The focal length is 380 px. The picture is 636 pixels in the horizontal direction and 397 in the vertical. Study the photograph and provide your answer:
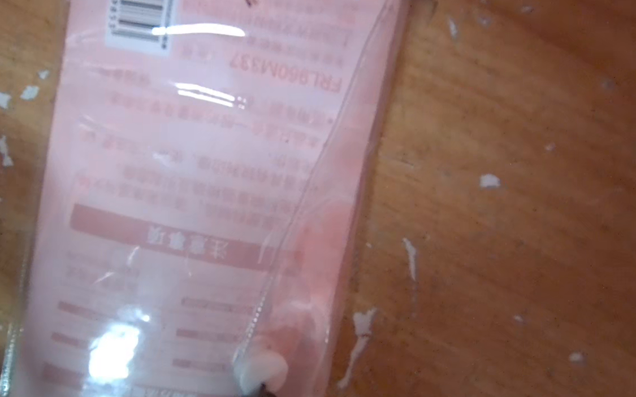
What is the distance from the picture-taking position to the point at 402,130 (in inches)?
3.93

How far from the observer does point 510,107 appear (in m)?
0.10

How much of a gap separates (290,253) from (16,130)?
79 mm

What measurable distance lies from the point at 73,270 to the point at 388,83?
0.309ft

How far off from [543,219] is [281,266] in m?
0.07

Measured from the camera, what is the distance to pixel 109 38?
3.59 inches

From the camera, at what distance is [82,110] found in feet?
0.30

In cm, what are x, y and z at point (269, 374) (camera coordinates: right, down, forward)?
(-1.3, 4.2, 9.7)

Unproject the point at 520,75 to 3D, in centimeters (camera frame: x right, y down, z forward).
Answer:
(4.8, -2.8, 10.2)

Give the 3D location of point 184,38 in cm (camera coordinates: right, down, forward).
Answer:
(-3.4, -3.8, 9.3)

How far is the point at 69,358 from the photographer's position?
0.09m

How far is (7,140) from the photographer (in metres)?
0.09

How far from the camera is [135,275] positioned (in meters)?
0.10

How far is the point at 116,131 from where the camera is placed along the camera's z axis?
0.09 metres

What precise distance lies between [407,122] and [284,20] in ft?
0.13

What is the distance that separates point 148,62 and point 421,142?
7.2 centimetres

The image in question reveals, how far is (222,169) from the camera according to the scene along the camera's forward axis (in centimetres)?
9.6

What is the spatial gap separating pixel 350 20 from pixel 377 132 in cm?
2.7
